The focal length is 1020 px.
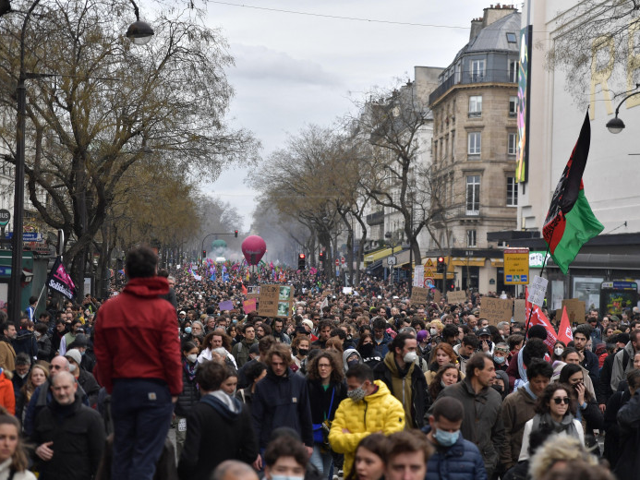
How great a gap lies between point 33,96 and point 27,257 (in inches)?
476

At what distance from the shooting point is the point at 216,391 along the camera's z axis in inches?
268

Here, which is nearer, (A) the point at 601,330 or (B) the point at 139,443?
(B) the point at 139,443

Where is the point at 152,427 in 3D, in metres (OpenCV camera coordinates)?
(-0.96, 1.08, 5.88)

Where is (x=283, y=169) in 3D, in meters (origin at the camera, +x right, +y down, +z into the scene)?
(-2.60, -4.98, 72.29)

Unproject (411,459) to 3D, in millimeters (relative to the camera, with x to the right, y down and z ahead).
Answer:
(464, 1113, 5198)

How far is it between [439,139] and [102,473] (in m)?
70.9

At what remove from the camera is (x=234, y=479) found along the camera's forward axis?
3.93 metres

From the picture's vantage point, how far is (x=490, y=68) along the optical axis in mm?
67368

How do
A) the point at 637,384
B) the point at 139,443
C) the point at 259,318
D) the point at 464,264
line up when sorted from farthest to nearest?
the point at 464,264, the point at 259,318, the point at 637,384, the point at 139,443

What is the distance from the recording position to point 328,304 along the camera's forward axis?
105ft

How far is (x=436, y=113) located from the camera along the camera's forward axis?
76275 mm

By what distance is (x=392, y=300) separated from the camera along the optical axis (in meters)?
37.2

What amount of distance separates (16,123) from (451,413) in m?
16.1

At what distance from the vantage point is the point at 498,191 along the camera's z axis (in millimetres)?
68298

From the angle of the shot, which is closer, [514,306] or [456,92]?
[514,306]

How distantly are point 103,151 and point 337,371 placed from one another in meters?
18.7

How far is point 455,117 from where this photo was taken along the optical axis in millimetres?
69580

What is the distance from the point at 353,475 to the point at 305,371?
4211mm

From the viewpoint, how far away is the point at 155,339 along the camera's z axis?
5.96 meters

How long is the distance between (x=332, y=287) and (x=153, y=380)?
191ft

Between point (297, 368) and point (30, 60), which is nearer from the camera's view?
point (297, 368)

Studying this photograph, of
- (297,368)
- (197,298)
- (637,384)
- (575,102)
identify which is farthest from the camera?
(575,102)
